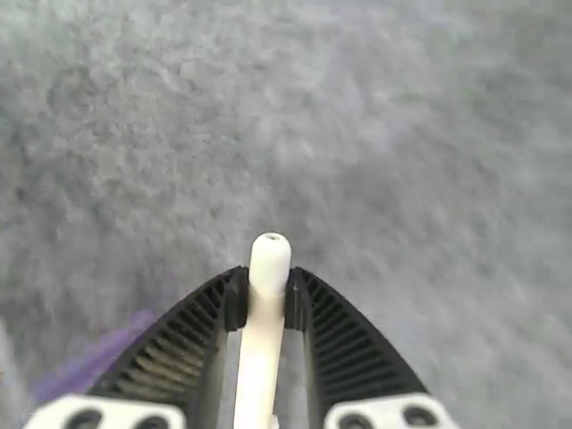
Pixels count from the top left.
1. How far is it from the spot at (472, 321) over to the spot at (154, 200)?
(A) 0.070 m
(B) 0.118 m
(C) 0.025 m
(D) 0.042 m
B
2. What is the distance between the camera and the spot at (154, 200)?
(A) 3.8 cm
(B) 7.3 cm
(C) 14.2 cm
C
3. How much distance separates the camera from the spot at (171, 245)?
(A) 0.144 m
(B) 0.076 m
A
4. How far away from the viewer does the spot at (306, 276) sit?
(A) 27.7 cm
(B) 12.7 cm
B
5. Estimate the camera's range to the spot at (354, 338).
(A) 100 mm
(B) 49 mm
A
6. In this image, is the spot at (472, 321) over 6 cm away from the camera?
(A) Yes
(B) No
A
